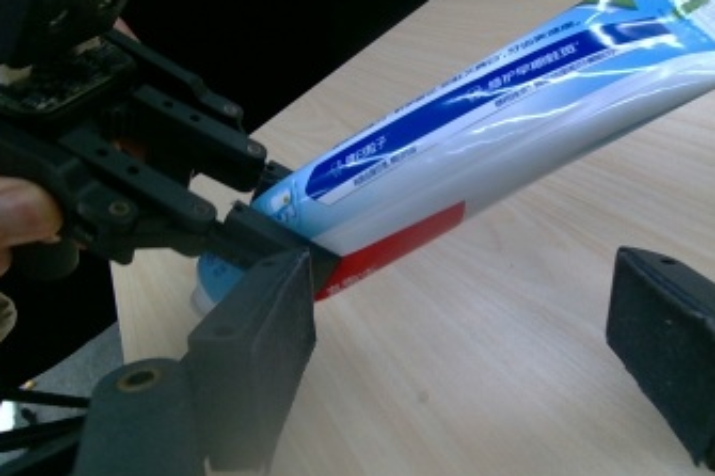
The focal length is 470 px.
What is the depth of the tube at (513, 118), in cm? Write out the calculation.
Real span ≈ 4.1 cm
Edges: (483, 61), (544, 174)
Span in the image = sqrt((544 - 483)^2 + (174 - 61)^2) = 128 px
Depth = focal length * real span / span in the image = 470 * 4.1 / 128 = 15.1 cm
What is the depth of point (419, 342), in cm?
25.0
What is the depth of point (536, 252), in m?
0.257
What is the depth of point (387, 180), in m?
0.147
